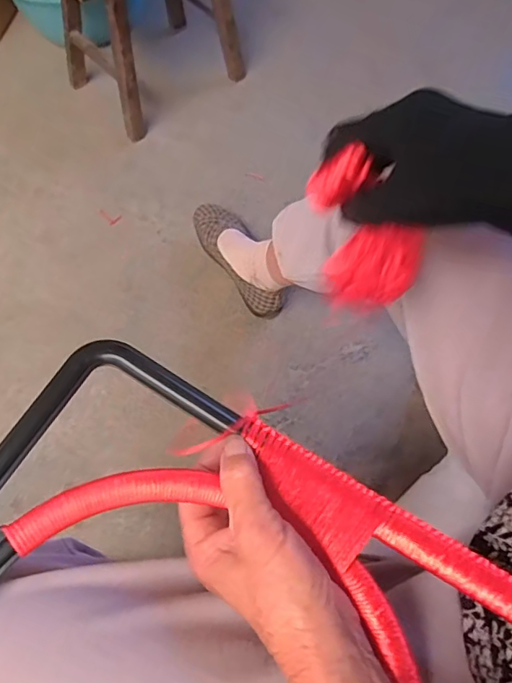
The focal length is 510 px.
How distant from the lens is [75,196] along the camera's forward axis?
3.527ft

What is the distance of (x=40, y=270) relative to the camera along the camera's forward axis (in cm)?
100.8

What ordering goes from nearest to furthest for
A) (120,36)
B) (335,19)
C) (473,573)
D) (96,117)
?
1. (473,573)
2. (120,36)
3. (96,117)
4. (335,19)

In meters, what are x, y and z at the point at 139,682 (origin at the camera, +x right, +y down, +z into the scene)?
(-0.061, 0.178, 0.249)

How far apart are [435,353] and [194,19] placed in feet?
3.84

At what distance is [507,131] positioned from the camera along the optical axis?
1.074 ft

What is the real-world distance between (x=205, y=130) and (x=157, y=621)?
1057 mm

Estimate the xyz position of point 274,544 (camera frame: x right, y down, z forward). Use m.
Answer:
(0.008, 0.103, 0.250)

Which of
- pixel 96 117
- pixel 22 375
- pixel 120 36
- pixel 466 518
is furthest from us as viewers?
pixel 96 117

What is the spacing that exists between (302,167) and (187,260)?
1.130 ft

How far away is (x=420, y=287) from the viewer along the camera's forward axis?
1.441ft

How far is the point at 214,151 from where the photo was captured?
1.11 m

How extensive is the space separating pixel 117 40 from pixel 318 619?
1065 millimetres

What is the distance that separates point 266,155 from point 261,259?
0.38 metres

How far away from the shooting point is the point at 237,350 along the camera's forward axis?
918mm

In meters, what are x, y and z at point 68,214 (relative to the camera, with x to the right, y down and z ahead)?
(-0.388, -0.256, 1.059)

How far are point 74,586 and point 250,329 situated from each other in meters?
0.69

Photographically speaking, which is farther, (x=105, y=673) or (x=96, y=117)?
(x=96, y=117)

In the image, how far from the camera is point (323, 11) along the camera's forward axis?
4.997ft

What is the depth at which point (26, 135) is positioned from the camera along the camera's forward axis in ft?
3.71

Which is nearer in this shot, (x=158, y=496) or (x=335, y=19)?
(x=158, y=496)

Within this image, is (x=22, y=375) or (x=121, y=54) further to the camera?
(x=121, y=54)

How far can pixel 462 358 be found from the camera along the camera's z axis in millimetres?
423
